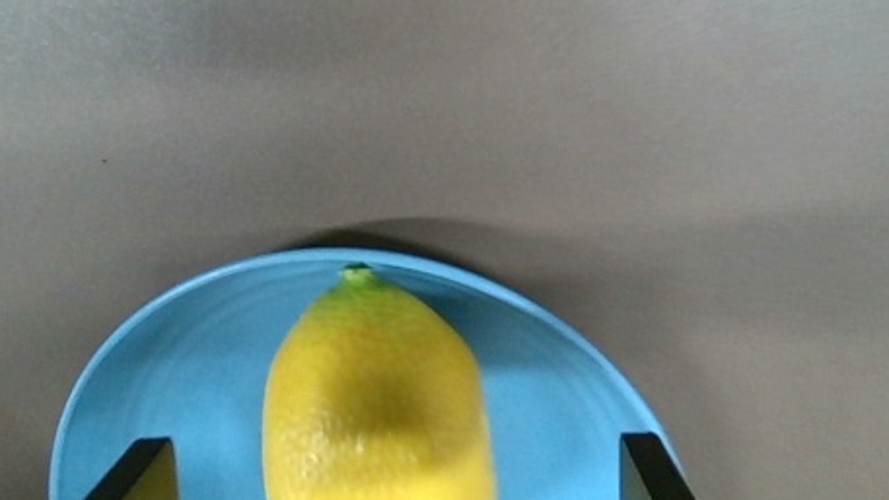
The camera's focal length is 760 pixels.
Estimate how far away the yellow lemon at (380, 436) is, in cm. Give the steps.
Actual span ≈ 5.9 cm
Edge pixels: (262, 446), (489, 427)
Span in pixels = √((489 − 262)² + (446 − 427)²) = 228 px
Distance from the camera = focal length × actual span / span in pixels = 760 × 5.9 / 228 = 19.7 cm
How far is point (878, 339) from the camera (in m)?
0.220
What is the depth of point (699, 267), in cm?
22.1
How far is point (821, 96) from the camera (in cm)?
20.4
